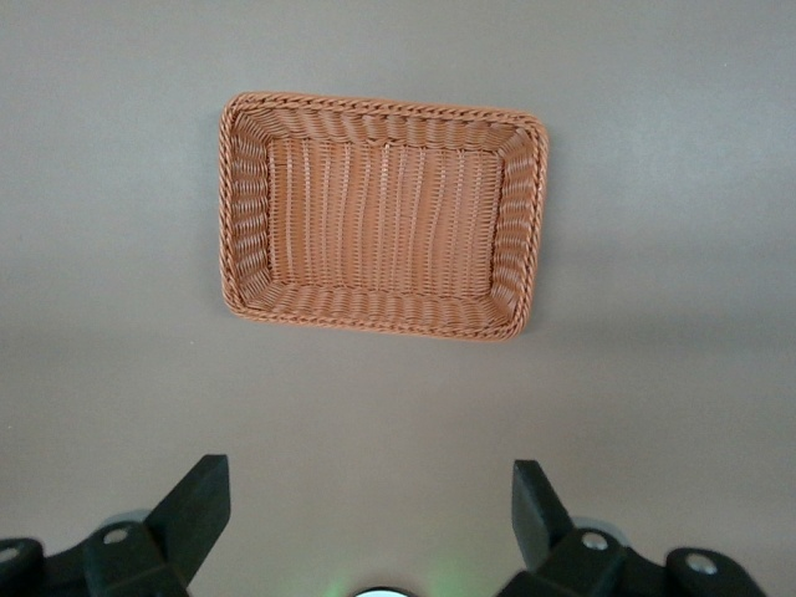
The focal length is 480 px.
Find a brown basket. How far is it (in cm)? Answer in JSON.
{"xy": [377, 214], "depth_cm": 57.5}
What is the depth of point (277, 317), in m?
0.548
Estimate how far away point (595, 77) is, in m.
0.536
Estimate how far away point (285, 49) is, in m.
0.542
